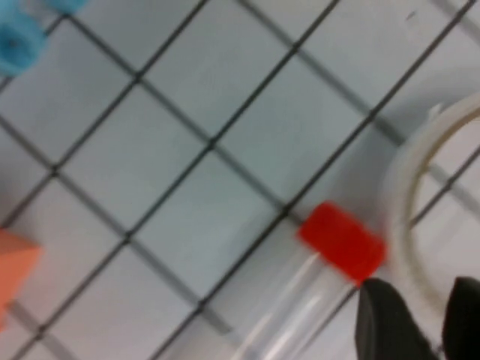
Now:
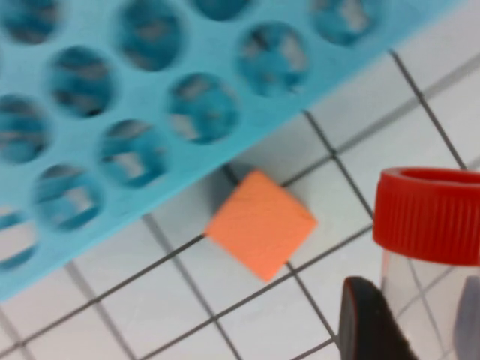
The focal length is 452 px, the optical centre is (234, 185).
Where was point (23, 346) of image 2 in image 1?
out of view
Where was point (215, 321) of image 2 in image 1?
out of view
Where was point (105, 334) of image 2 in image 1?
out of view
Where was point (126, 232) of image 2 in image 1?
out of view
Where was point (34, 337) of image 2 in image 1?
out of view
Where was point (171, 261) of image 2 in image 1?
out of view
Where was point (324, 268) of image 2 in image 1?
[78, 328]
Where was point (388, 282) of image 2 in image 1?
moved
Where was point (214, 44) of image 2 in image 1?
out of view
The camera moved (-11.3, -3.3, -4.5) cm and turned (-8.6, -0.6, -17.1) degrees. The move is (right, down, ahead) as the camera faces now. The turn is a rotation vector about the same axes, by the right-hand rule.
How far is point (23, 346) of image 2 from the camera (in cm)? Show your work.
Match in image 1: out of view, so can't triangulate
Depth by eye: about 23.8 cm
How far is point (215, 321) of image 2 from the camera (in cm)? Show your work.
Match in image 1: out of view, so can't triangulate
Depth by eye: about 23.2 cm
